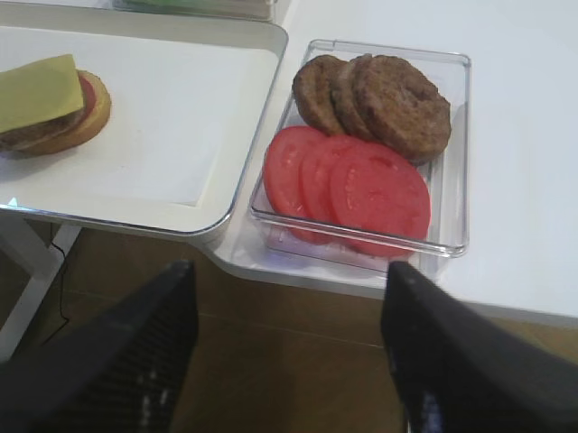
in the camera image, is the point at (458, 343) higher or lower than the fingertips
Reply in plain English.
The point at (458, 343) is lower in the camera image.
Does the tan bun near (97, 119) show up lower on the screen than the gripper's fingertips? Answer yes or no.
No.
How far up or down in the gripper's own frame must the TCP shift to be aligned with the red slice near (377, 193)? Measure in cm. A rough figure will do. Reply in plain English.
The up/down offset of the red slice near (377, 193) from the tool axis, in the gripper's frame, is 4cm down.
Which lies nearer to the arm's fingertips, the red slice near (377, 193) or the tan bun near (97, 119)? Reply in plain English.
For the red slice near (377, 193) versus the tan bun near (97, 119), the item nearer the tool tip is the red slice.
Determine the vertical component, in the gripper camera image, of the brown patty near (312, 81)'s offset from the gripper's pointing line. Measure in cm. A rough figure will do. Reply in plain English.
In the wrist view, the vertical jog that puts the tool tip in line with the brown patty near (312, 81) is 3cm up.
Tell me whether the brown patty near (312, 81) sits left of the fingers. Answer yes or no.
No
